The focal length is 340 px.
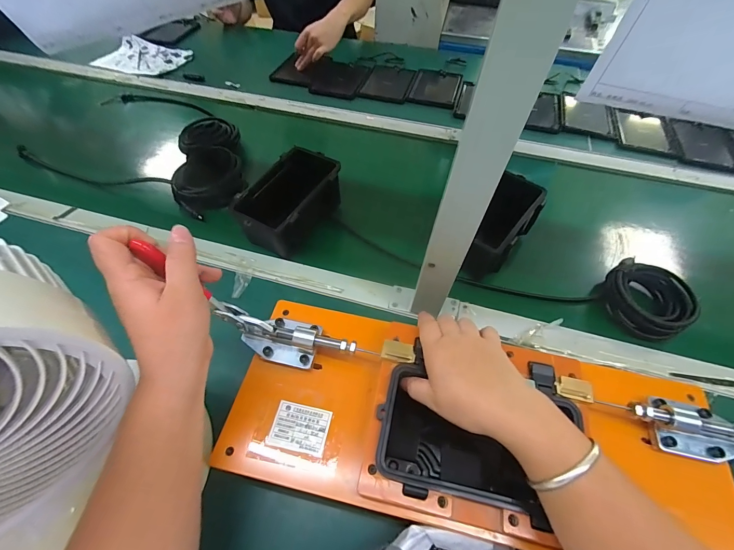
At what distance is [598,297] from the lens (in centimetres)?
51.5

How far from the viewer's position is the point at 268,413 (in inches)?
13.21

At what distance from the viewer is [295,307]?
1.324 feet

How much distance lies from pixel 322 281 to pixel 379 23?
90.7cm

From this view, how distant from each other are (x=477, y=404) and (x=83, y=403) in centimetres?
29.1

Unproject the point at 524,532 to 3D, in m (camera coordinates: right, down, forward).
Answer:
(0.123, 0.200, 0.264)

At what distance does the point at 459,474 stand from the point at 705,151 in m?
0.852

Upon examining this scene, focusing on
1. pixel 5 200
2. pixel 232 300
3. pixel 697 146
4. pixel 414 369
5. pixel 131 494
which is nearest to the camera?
pixel 131 494

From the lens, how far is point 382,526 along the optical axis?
34.2 centimetres

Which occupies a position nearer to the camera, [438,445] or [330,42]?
[438,445]

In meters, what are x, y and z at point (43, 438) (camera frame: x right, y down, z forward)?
(-0.219, 0.111, 0.231)

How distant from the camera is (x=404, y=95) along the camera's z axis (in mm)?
825

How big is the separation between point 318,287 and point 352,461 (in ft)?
0.845

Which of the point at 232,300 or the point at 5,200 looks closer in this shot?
the point at 232,300

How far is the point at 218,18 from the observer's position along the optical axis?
1064 millimetres

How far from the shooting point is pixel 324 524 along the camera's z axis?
34.6cm

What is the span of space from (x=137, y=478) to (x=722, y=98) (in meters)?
0.478

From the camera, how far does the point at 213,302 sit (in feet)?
1.072

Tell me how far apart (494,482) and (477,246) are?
0.927 feet

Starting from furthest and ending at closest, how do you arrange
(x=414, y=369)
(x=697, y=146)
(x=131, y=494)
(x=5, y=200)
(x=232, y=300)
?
(x=697, y=146) → (x=5, y=200) → (x=232, y=300) → (x=414, y=369) → (x=131, y=494)

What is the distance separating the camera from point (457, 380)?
0.285 meters

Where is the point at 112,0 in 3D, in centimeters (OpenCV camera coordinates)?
(-22.3, -24.2, 29.9)
